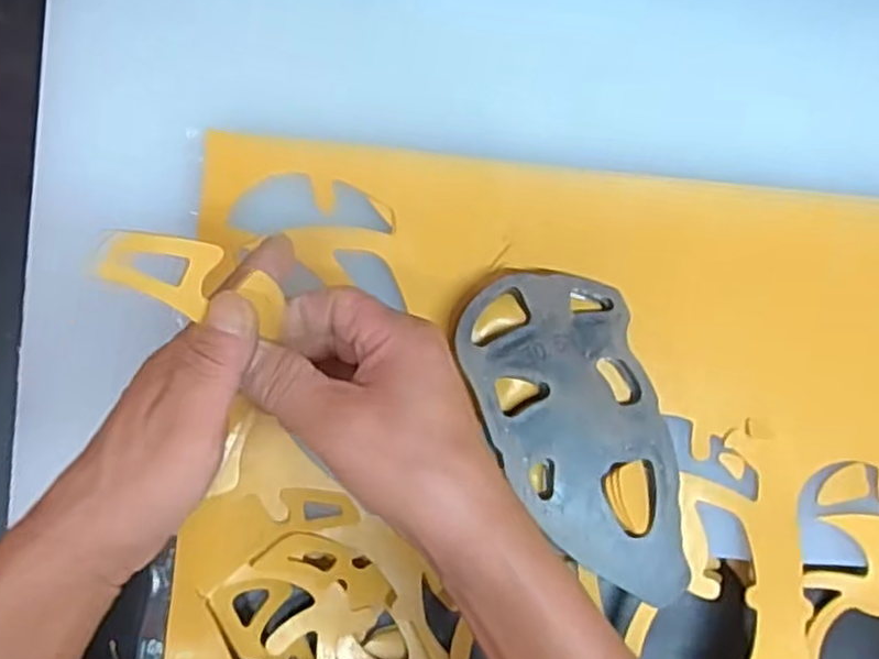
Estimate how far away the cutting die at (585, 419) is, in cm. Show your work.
Edge pixels: (523, 270), (638, 602)
Actual size ≈ 22.7 cm
Size in the image = √((638 − 523)² + (602 − 270)²) = 351 px
Focal length ≈ 770 px
Distance = focal length × actual size / size in the image = 770 × 22.7 / 351 = 49.8 cm
